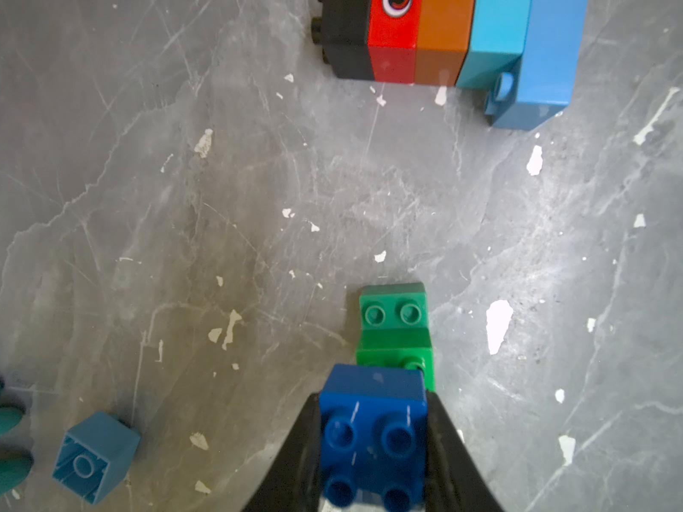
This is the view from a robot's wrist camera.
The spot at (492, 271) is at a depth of 13.8 cm.
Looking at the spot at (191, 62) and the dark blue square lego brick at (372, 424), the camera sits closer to the dark blue square lego brick at (372, 424).
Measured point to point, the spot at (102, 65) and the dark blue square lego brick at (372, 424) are 22.4 cm apart.
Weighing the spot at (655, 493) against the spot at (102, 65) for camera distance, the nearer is the spot at (655, 493).
